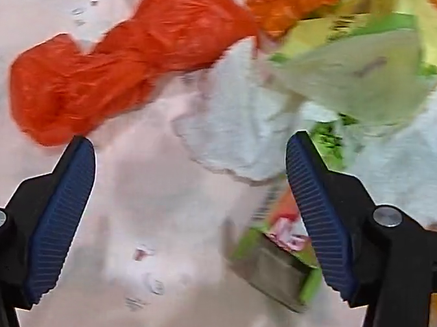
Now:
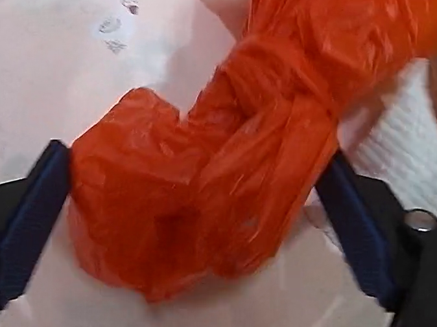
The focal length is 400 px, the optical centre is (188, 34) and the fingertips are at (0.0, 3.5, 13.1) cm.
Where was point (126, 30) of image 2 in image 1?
[87, 14]
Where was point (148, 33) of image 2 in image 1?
[100, 17]
